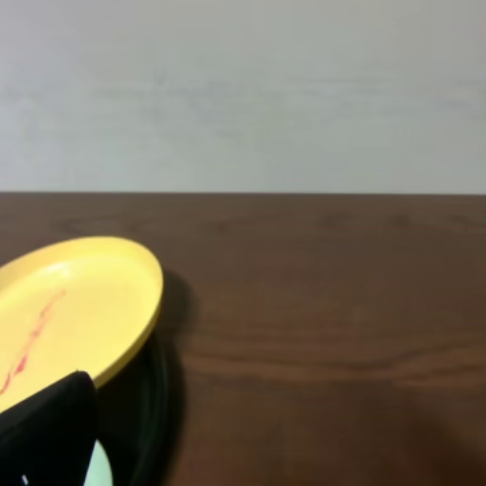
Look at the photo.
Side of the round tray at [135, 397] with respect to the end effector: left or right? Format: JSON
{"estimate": "left"}
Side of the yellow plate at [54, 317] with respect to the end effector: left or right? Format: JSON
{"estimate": "left"}
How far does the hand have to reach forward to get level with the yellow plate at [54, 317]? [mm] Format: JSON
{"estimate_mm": 222}
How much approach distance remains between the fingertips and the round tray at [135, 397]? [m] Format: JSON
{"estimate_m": 0.159}
